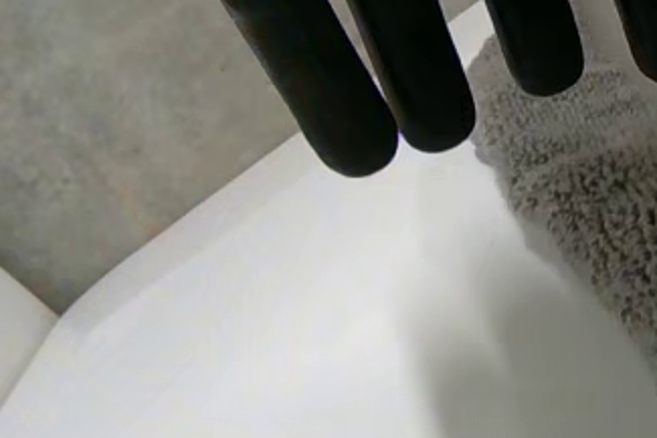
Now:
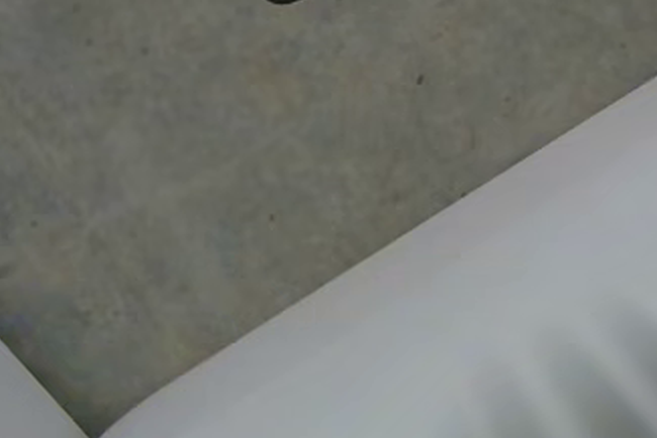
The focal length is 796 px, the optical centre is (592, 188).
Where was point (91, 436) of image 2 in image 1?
[57, 311]
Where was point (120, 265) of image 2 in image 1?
[61, 129]
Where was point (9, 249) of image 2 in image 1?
out of view
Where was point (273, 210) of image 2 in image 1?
[223, 60]
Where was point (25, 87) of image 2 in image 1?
out of view
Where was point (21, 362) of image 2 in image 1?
out of view
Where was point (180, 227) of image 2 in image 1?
[122, 83]
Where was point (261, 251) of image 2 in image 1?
[215, 105]
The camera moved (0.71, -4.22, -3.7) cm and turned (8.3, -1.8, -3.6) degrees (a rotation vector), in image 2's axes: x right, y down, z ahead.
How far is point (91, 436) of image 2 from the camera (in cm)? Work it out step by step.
In image 1: (57, 311)
Lens distortion: too large to triangulate
Estimated depth ~ 60.1 cm
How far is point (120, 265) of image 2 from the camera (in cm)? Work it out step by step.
In image 1: (61, 129)
Lens distortion: too large to triangulate
Estimated depth ~ 59.2 cm
